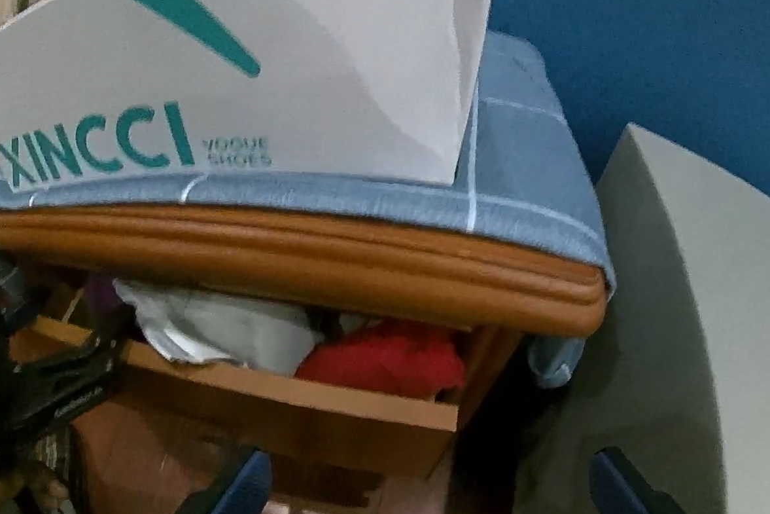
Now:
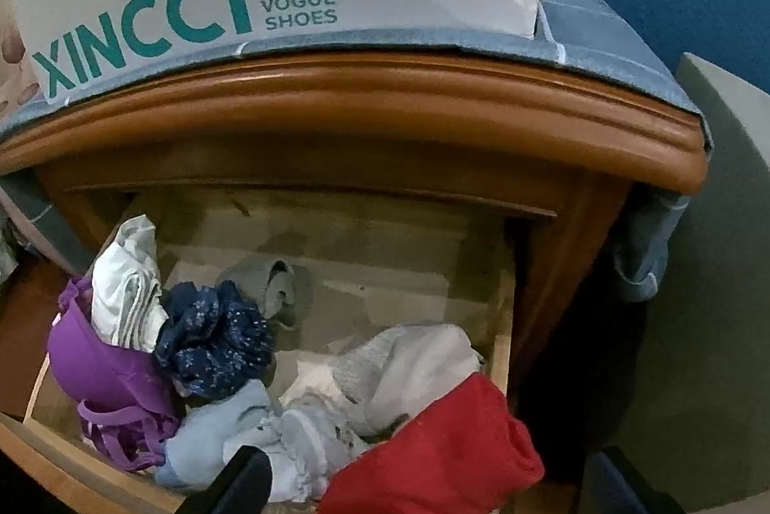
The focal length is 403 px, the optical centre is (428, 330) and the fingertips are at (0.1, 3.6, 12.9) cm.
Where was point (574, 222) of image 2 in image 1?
[486, 340]
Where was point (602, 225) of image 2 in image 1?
[513, 340]
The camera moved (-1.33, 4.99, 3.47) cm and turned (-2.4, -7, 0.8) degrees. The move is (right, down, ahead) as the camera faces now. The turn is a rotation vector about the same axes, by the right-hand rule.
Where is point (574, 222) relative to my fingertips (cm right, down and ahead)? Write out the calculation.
In image 1: (486, 340)
Lens distortion: too large to triangulate
Depth by eye ≈ 19.9 cm
Right of the camera ≈ 7.8 cm
Down from the camera ≈ -5.7 cm
Offset = (right, down, depth) - fingertips = (7.8, -5.7, 19.9) - (0.1, 3.6, 12.9) = (7.7, -9.3, 7.0) cm
Between the fingers? no
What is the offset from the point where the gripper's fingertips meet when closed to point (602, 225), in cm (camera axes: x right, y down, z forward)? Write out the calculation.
In image 1: (513, 340)
Lens distortion: too large to triangulate
Depth by eye ≈ 19.5 cm
Right of the camera ≈ 9.3 cm
Down from the camera ≈ -5.6 cm
Offset = (right, down, depth) - fingertips = (9.3, -5.6, 19.5) - (0.1, 3.6, 12.9) = (9.2, -9.2, 6.6) cm
Between the fingers? no
